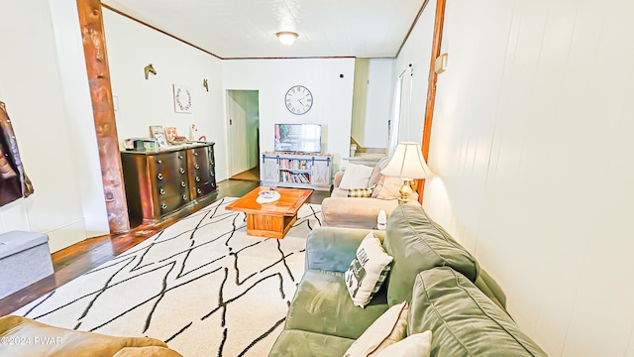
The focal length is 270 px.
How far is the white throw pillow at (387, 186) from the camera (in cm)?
262.7
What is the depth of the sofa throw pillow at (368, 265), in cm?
135.7
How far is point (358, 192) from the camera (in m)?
2.908
